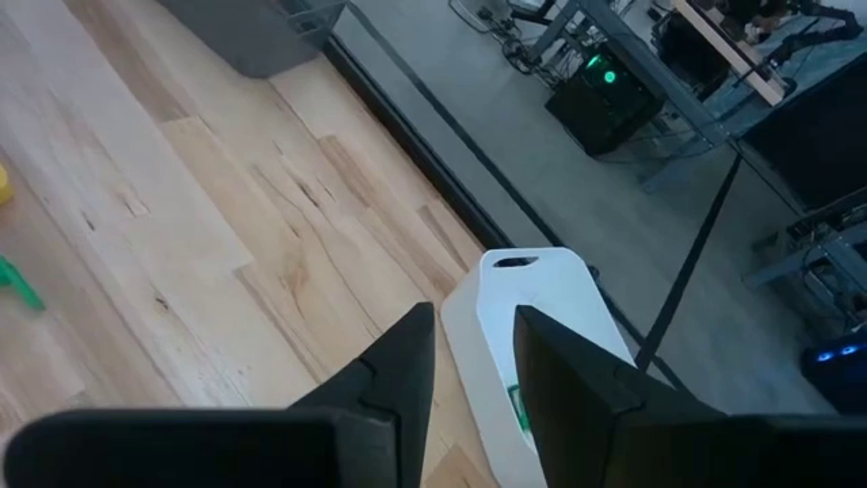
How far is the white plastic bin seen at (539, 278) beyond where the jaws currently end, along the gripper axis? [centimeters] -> 31 cm
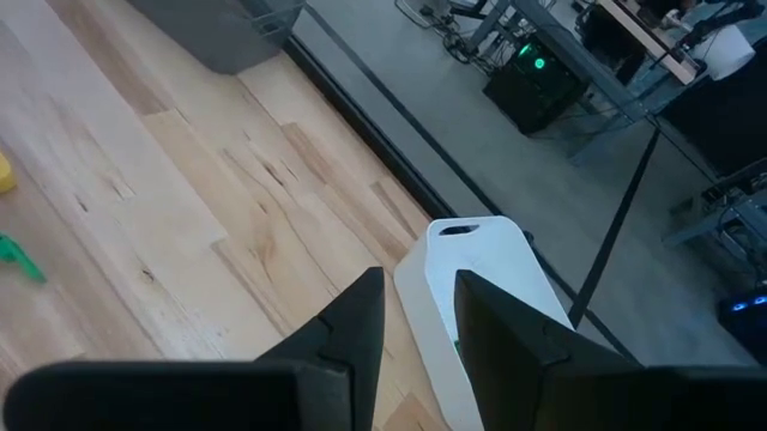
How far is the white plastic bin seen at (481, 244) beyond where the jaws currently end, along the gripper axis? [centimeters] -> 31 cm
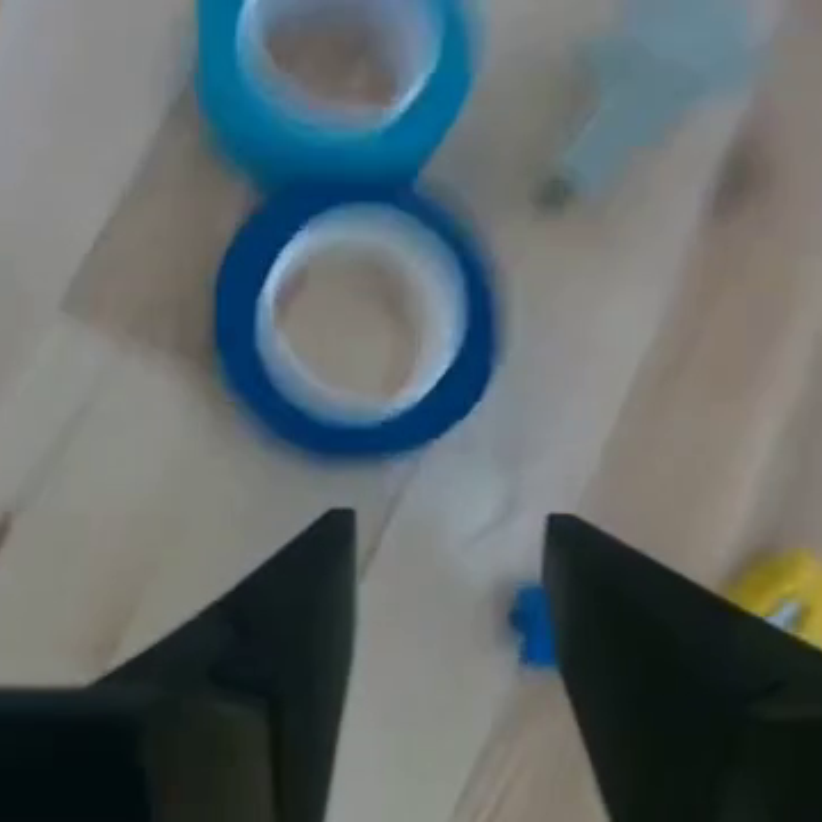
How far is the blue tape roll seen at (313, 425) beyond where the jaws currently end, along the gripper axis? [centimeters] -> 5 cm
